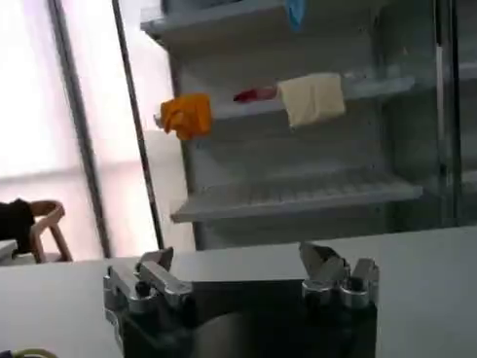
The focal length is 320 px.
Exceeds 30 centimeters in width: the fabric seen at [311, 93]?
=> nope
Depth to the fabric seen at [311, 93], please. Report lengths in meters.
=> approximately 1.084 meters
